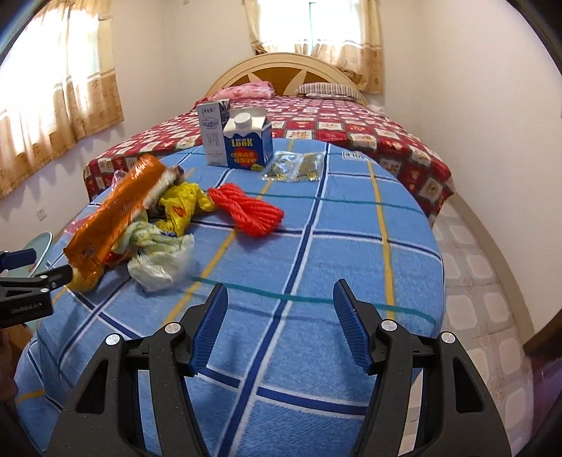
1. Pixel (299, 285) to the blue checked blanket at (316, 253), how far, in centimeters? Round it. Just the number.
4
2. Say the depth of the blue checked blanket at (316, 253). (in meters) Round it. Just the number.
0.20
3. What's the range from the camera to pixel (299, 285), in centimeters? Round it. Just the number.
17
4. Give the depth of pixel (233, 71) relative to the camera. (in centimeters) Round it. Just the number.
206
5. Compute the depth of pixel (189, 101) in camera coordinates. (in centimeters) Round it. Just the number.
237
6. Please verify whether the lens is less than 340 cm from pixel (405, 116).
Yep.
